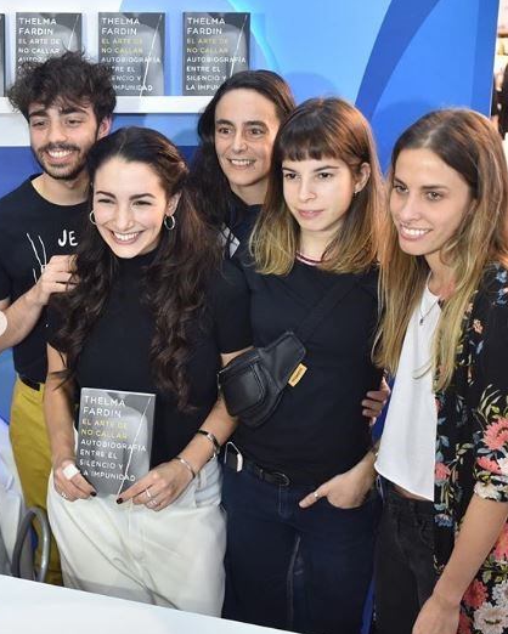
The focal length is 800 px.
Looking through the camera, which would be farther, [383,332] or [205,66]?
[205,66]

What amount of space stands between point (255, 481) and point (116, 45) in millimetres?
1280

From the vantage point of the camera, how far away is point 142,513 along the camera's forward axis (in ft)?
6.10

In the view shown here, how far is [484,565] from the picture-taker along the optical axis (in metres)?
1.62

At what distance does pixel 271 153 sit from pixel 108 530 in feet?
3.17

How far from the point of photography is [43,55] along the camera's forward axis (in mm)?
2264

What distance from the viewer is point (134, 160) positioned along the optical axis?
1824 mm

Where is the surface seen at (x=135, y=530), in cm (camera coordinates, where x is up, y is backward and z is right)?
(-50, -186, -28)

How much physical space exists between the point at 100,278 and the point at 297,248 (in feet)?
1.54

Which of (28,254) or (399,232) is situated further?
(28,254)

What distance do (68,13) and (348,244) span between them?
1.09 m

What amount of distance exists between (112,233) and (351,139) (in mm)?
586

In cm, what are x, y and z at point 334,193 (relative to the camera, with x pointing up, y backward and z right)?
(28, -180, 18)

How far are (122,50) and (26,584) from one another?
1484 millimetres

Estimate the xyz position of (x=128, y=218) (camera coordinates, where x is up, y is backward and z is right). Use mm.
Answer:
(224, -1809, -284)

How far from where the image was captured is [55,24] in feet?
7.38

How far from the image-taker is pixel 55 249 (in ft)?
7.03

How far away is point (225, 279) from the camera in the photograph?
1.88 metres

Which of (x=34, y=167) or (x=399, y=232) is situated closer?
(x=399, y=232)

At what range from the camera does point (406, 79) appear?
2.29m

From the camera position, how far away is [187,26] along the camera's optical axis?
2263mm
